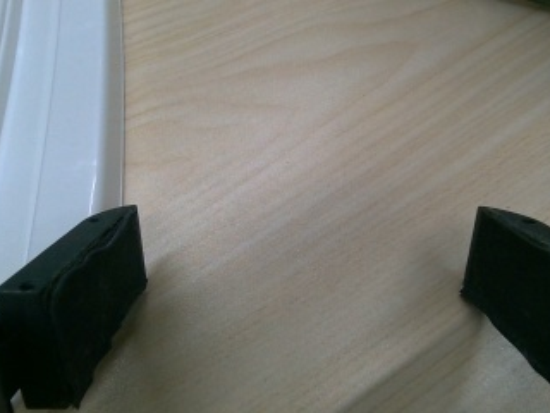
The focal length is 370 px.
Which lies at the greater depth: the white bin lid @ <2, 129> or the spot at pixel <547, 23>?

The spot at pixel <547, 23>

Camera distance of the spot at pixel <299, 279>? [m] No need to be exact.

0.11 m

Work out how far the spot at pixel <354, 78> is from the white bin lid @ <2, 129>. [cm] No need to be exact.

13 cm

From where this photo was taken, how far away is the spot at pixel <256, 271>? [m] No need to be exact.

0.11 m

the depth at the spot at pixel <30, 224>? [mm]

111 mm

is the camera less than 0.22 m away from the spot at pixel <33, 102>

Yes

